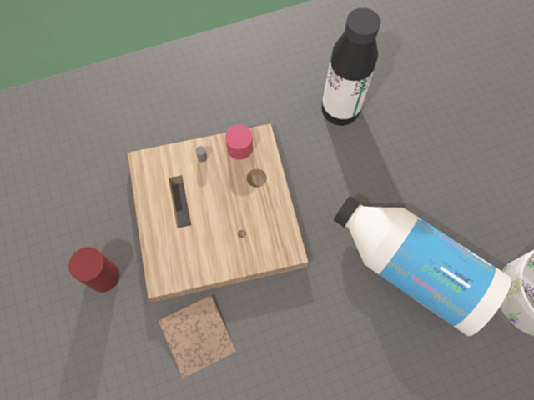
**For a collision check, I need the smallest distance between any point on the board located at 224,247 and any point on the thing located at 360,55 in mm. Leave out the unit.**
64

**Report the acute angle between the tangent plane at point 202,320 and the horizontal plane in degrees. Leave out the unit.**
9

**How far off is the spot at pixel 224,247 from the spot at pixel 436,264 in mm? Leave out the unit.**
199

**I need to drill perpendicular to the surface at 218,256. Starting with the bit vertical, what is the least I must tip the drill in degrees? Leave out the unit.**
0

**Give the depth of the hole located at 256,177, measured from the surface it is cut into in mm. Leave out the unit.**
16

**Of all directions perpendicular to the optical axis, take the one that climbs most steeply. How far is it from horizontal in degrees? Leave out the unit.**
22

